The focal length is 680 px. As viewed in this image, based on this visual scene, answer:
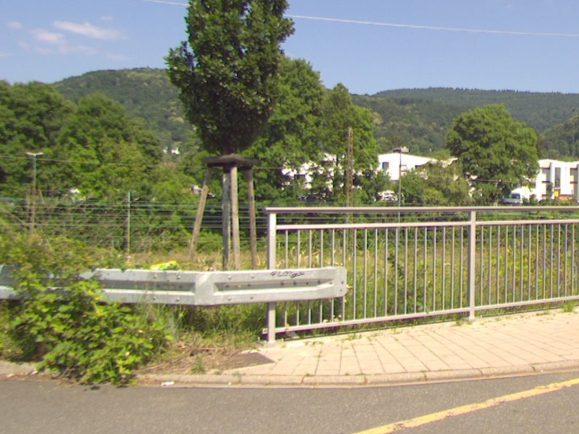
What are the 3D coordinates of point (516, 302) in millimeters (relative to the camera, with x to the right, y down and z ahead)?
(2814, 1041, 8135)

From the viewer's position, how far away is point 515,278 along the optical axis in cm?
882

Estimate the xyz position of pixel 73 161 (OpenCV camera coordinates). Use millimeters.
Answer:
(-24512, -6376, 86202)

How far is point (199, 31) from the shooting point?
8399 mm

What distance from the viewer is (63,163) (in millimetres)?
84985

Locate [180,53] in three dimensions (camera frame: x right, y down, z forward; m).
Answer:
(-1.30, -1.96, 8.83)

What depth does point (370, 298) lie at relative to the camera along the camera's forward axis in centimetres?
773

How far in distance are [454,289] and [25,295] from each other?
4.59 meters

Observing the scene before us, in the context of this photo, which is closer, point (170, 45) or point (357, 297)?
point (357, 297)

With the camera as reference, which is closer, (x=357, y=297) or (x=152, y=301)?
(x=152, y=301)

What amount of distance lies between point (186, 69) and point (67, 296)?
3.52 metres

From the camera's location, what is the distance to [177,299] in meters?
6.59

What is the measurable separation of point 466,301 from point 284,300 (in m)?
2.39

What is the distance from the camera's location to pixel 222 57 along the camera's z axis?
27.7 ft

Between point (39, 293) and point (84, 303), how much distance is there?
1.24 feet

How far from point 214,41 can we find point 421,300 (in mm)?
4113

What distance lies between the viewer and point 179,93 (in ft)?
29.3

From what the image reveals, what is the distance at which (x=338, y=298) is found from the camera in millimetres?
7345

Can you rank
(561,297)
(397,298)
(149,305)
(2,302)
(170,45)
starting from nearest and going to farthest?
(149,305) < (2,302) < (397,298) < (561,297) < (170,45)

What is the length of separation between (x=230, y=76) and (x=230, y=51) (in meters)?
0.29

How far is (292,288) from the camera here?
22.6 feet

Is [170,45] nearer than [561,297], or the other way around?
[561,297]

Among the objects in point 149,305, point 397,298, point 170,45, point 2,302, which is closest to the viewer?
point 149,305
